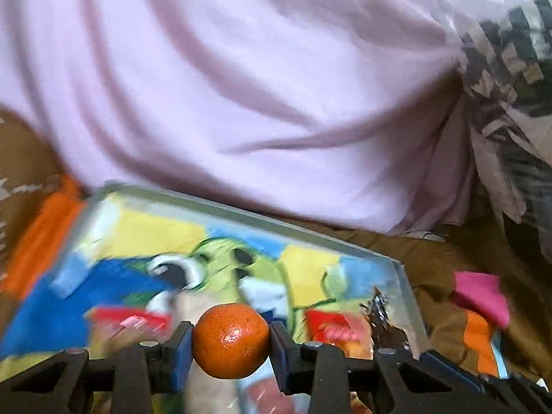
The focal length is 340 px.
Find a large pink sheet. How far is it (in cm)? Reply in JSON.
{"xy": [209, 87], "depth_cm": 35.4}
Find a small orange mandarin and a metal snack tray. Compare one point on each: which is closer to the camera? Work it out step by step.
Small orange mandarin: pixel (231, 340), depth ≈ 13.3 cm
Metal snack tray: pixel (241, 216), depth ≈ 35.8 cm
Comparison: 13.3 < 35.8
Closer: small orange mandarin
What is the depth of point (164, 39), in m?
0.32
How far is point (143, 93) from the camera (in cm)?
32.5
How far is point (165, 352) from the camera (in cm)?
10.8
